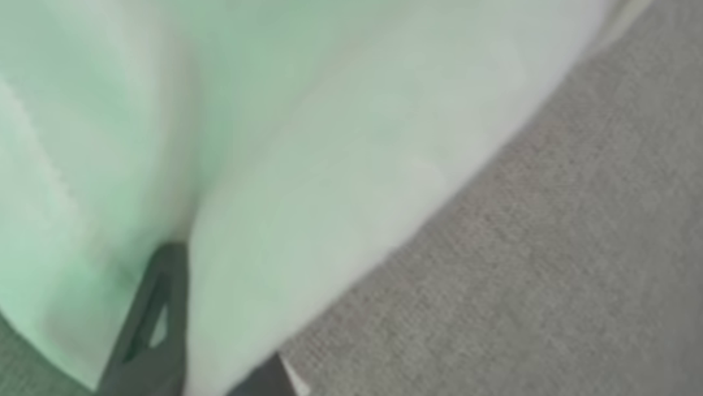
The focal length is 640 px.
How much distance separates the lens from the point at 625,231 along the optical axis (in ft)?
0.586

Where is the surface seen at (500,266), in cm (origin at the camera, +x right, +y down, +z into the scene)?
(3.1, 1.5, 15.2)

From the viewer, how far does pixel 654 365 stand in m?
0.184

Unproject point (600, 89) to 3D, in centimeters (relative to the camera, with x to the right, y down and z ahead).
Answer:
(6.1, -2.8, 17.5)

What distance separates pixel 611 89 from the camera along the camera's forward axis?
178 mm

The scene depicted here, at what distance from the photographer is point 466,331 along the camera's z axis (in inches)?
5.74

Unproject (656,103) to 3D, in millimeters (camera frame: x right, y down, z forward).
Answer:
(79, -26, 189)

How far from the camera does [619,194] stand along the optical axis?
0.178m

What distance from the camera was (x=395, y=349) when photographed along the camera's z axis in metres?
0.135

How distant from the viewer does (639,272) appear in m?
0.182

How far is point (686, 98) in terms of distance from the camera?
19.8 centimetres

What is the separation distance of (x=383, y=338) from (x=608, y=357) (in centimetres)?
6.9

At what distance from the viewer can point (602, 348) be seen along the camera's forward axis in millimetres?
172
